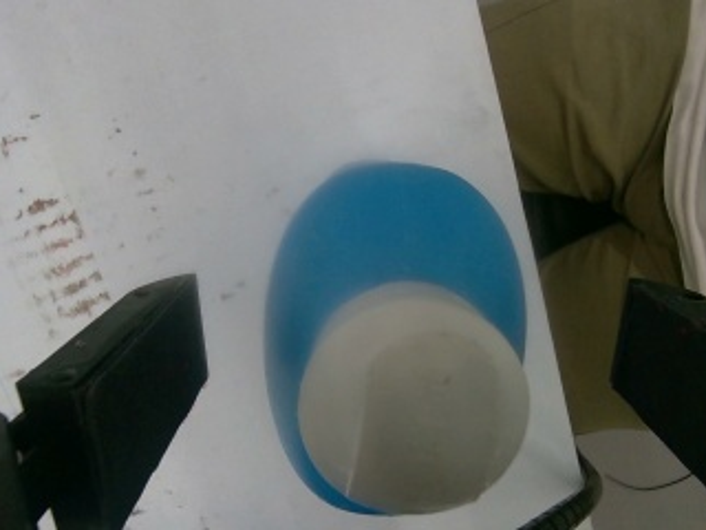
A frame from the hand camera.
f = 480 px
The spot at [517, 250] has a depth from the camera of 25.2 centimeters.
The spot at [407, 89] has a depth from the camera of 23.8 centimeters.
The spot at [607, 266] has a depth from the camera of 41.6 centimeters.
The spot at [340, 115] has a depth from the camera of 23.9 centimeters.
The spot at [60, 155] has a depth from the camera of 23.9 centimeters.
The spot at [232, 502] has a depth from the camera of 27.7 centimeters.
